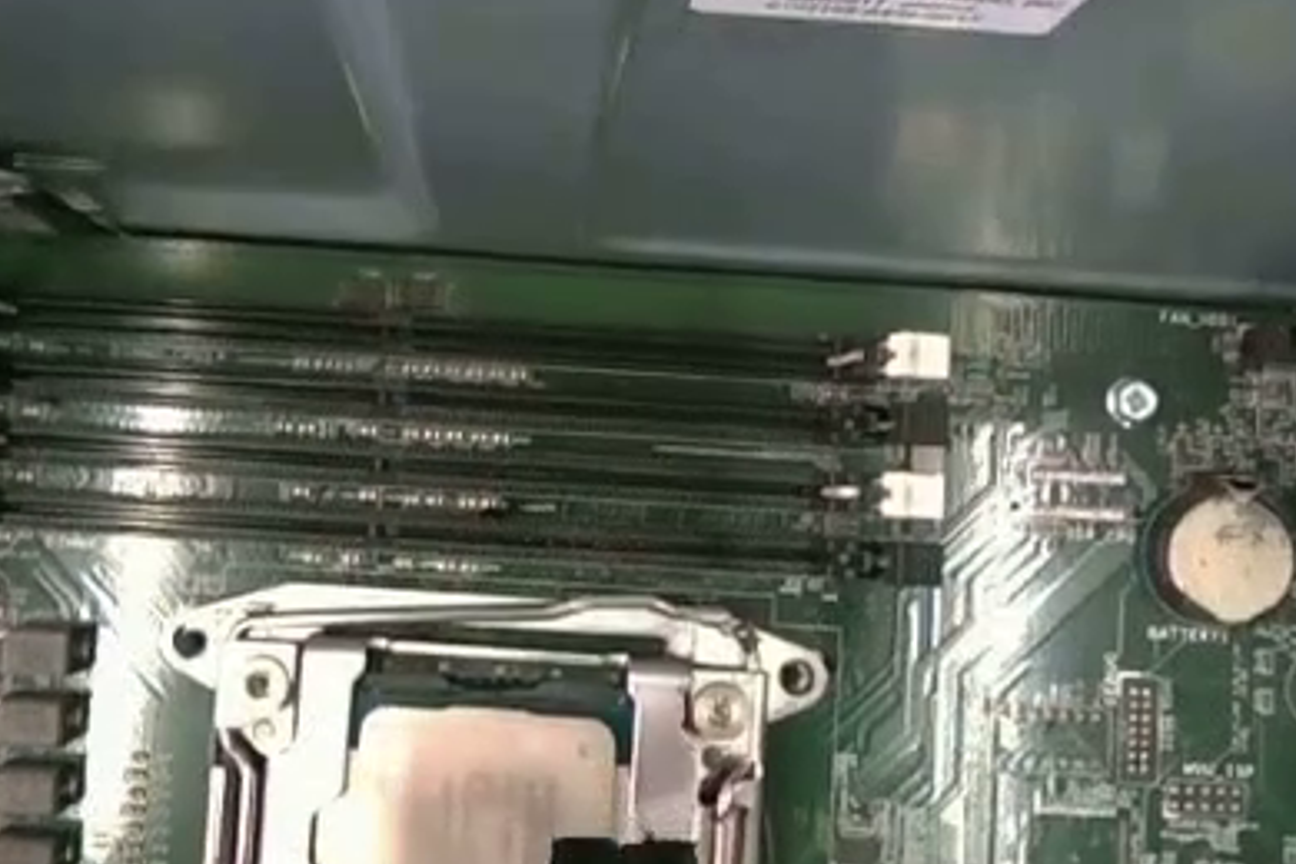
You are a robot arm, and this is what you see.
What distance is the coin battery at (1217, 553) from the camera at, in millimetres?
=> Estimated at 203 mm.
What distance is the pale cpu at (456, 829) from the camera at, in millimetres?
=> Estimated at 194 mm.
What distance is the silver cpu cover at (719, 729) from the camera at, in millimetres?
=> Estimated at 198 mm.
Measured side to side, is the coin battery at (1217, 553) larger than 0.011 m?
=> yes
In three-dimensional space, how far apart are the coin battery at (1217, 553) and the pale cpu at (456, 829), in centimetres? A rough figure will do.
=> Somewhere around 12 cm.
